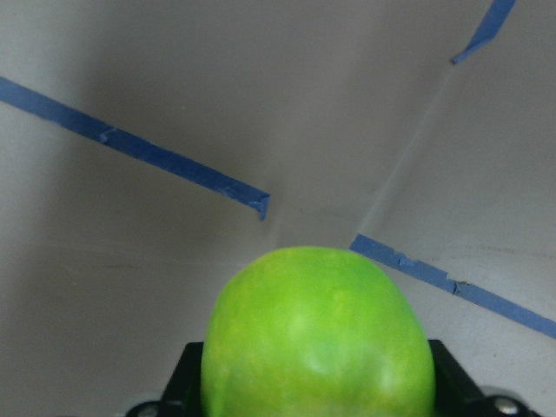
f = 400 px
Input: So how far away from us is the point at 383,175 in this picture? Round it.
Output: 20 centimeters
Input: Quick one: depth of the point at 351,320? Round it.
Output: 13 centimeters
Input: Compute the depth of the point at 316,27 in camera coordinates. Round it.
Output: 18 centimeters
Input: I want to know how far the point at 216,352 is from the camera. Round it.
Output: 13 centimeters
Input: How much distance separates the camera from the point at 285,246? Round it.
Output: 21 centimeters
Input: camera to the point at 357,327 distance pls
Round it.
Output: 13 centimeters
